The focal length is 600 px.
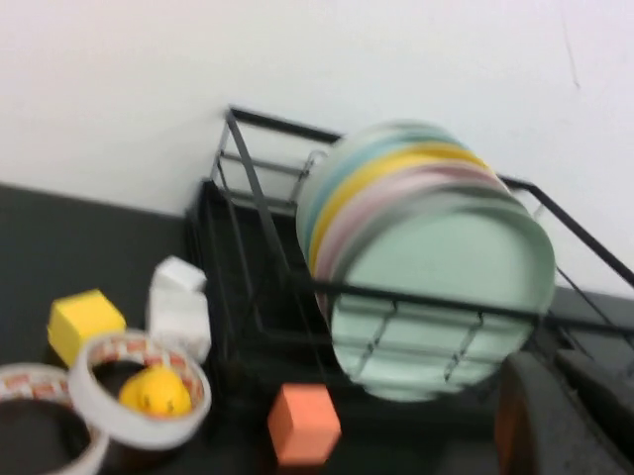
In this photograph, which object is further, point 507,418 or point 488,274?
point 488,274

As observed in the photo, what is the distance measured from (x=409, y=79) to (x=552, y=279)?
275 mm

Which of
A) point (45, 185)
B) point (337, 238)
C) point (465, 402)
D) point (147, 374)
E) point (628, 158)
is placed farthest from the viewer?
point (628, 158)

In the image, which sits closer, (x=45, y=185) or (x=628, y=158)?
(x=45, y=185)

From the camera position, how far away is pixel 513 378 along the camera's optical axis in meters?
0.10

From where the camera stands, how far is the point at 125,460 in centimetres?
37.8

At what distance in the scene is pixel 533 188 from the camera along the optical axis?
0.77 meters

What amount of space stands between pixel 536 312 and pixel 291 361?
0.21m

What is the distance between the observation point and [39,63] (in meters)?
0.56

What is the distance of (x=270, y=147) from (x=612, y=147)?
0.44 m

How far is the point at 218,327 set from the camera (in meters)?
0.49

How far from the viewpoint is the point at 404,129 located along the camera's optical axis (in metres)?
0.55

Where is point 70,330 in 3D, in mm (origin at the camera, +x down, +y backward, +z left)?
(59, -416, 167)

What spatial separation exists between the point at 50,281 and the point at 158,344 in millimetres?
123

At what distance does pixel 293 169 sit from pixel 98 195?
0.704ft

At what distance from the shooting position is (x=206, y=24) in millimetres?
574

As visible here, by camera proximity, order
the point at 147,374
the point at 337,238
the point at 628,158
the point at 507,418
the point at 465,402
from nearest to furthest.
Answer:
1. the point at 507,418
2. the point at 147,374
3. the point at 337,238
4. the point at 465,402
5. the point at 628,158

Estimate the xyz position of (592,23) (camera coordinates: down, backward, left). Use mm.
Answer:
(-243, -658, -305)

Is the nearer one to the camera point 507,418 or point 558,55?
point 507,418

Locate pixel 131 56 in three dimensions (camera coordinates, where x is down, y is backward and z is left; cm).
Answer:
(-18.0, -57.5, 17.4)

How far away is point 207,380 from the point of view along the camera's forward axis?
0.43 m

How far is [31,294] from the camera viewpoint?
47.6cm

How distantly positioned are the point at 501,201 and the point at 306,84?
10.17 inches
